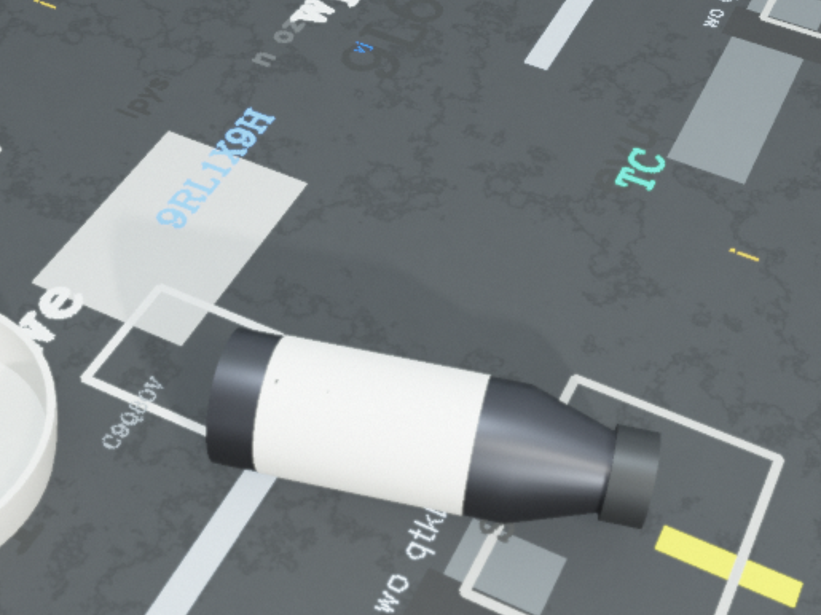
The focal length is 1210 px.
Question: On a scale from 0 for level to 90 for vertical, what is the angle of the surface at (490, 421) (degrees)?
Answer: ~13 deg

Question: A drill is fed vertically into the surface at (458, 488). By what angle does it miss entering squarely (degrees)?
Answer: ~72 deg

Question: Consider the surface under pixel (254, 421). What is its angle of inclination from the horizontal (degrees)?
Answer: ~50 deg

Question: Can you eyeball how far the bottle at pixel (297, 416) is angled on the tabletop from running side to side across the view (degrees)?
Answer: ~13 deg

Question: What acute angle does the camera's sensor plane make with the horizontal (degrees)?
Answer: ~40 deg

